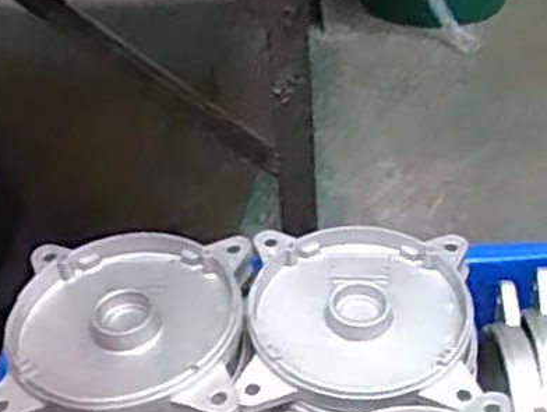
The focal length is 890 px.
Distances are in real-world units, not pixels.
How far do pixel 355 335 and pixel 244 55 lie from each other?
1.086 feet

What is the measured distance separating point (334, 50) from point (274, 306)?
101.6 centimetres

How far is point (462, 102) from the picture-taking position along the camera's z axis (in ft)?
4.780

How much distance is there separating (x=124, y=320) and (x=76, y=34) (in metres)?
0.349

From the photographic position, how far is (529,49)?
153.3cm

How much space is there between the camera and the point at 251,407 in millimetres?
527

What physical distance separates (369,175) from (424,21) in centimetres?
46.3

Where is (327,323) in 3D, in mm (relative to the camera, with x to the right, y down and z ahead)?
(34, 75, 566)

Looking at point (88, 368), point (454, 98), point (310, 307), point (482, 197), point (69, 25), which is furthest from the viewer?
point (454, 98)

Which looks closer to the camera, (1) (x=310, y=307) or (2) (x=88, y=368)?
(2) (x=88, y=368)

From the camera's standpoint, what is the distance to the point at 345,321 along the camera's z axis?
0.562 m

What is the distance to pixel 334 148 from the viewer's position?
123.5 cm

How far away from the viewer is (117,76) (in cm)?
85.7

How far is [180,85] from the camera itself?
2.698 ft

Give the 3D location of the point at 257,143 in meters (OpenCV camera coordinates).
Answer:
(-0.015, -0.061, 0.865)

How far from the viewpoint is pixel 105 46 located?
80.8cm

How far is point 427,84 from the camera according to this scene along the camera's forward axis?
1.474m

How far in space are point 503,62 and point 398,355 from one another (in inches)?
43.00

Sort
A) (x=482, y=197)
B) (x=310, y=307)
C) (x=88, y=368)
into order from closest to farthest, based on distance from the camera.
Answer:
1. (x=88, y=368)
2. (x=310, y=307)
3. (x=482, y=197)

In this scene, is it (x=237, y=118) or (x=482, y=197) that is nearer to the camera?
(x=237, y=118)

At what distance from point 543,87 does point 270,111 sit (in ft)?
2.537

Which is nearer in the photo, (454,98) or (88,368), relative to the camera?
(88,368)

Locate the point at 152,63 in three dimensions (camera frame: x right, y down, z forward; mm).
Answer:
(-107, -127, 807)
